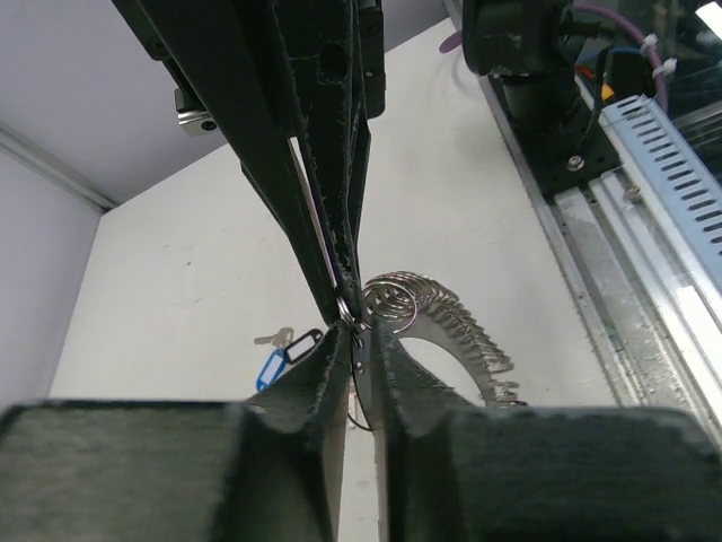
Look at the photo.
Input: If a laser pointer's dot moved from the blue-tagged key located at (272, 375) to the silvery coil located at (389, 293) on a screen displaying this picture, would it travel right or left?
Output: right
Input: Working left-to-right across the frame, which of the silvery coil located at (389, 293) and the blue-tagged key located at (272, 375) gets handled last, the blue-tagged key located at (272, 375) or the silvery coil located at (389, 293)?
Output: the silvery coil
